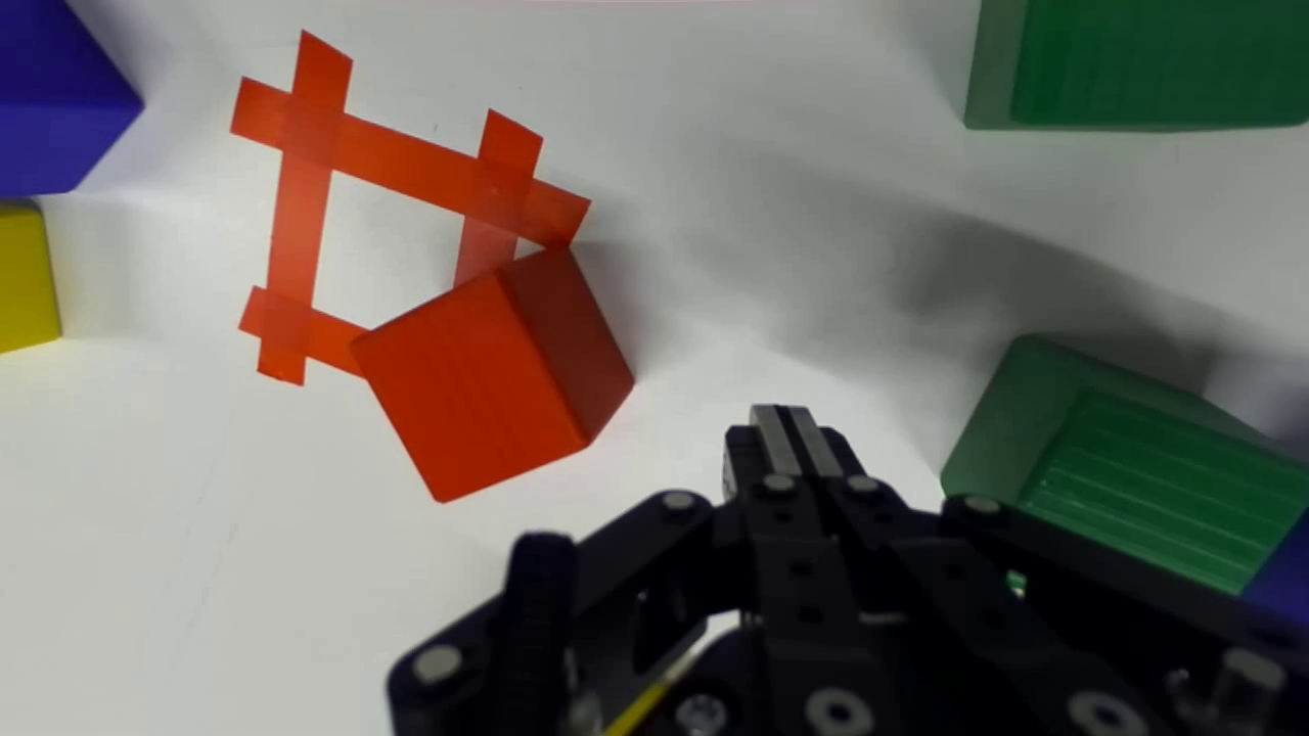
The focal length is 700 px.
**Question:** If the robot collected items in top-down order as shown in the photo, which of the blue block at pixel <70, 103> or the red block at pixel <497, 374> would be collected earlier?
**Answer:** the blue block

**Question:** Would tapping the blue block at pixel <70, 103> from the left move it closer to the middle of the image?
**Answer:** yes

**Question:** If this image loads line by line from the top down, which of the yellow block at pixel <38, 323> or the blue block at pixel <70, 103> appears on screen first?
**Answer:** the blue block

**Question:** Suppose a cable pulls the green block at pixel <1092, 446> and the yellow block at pixel <38, 323> toward the lens at the same speed. Does the green block at pixel <1092, 446> arrive first?
**Answer:** yes

**Question:** Moving straight from the camera at a steady speed, which of the yellow block at pixel <38, 323> or the green block at pixel <1092, 446> would be reached later?
**Answer:** the yellow block

**Question:** In standard image coordinates, where y grows downward, which of the red tape grid at pixel <511, 205> or the yellow block at pixel <38, 323> has the smaller y value?
**Answer:** the red tape grid

